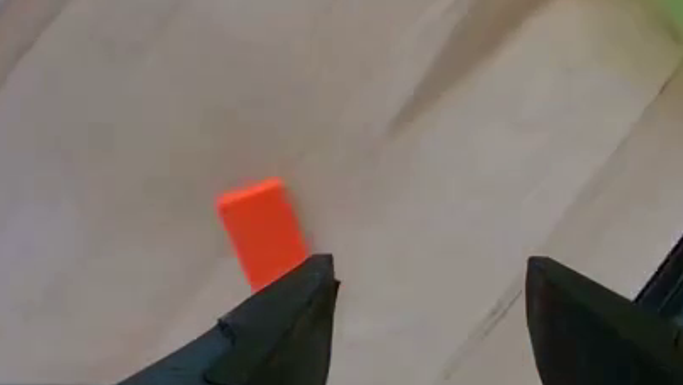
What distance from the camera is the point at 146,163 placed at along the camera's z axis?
15.9cm

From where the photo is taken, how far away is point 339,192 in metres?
0.174

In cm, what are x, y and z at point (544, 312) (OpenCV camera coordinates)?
(3.5, 2.1, 9.2)

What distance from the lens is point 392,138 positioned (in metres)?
0.174

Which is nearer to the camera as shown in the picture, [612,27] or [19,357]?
[19,357]

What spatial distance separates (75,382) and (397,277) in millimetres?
101

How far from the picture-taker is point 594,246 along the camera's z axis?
20.0cm

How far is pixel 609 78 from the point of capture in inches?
7.38

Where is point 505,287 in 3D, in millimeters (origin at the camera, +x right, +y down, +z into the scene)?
(60, 34, 195)

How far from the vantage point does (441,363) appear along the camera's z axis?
0.195m

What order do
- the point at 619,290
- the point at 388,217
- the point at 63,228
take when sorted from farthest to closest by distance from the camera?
the point at 619,290 → the point at 388,217 → the point at 63,228

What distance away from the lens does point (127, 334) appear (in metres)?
0.168

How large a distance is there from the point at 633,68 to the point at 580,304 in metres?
0.143

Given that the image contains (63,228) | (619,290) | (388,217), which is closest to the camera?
(63,228)

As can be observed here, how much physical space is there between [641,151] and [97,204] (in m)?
0.185

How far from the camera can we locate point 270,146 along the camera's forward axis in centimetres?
16.6

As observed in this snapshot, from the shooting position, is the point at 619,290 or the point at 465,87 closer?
the point at 465,87

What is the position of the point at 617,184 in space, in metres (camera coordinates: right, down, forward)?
(0.104, -0.003, 0.197)

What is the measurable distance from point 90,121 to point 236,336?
10.5 cm

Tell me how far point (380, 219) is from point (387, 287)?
24 millimetres

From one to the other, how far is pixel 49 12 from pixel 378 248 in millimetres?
113

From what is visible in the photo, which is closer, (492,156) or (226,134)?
(226,134)

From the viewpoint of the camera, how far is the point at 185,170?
6.37 inches
